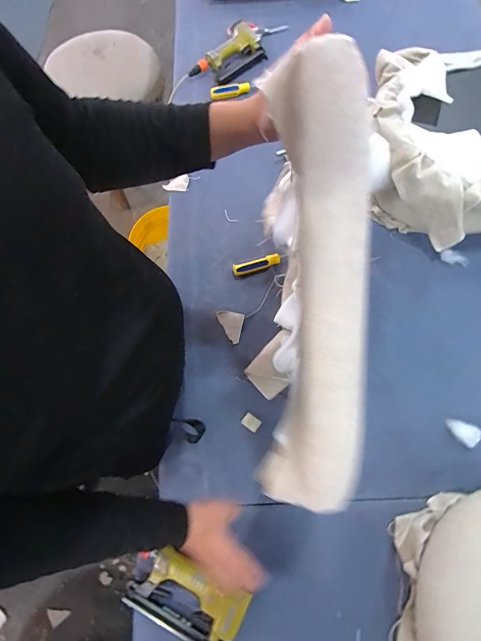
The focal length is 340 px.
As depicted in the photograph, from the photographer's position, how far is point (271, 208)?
77.1cm

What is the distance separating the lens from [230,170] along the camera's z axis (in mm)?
910

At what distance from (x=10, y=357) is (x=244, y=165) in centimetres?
76.8

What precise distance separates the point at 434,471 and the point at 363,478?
0.138 metres

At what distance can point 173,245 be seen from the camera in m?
0.832

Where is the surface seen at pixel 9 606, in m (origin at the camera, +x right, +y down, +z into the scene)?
(-0.813, 1.007, 1.209)

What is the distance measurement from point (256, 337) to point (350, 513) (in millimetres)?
386

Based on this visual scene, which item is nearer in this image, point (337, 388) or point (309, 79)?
point (309, 79)

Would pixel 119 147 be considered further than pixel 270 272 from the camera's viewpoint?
No

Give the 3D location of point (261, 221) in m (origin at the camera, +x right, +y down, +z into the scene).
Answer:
(0.051, -0.243, 0.839)

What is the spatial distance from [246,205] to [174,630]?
867 millimetres

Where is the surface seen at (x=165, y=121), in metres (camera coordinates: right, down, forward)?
(-0.090, -0.240, 0.413)

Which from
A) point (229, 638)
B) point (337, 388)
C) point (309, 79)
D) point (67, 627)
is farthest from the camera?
point (67, 627)

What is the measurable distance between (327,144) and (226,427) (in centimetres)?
55.2

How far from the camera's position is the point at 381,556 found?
0.606 metres

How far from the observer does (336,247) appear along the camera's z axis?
1.013 feet

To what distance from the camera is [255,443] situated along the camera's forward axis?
682 mm

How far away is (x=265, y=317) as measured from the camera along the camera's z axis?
0.778m

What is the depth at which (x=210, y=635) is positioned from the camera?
55.8 cm

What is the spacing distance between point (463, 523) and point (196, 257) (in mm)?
735

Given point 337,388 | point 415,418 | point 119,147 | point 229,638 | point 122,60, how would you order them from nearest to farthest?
point 337,388 → point 119,147 → point 229,638 → point 415,418 → point 122,60

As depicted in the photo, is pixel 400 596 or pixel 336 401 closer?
pixel 336 401

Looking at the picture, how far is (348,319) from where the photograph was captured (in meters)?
0.328
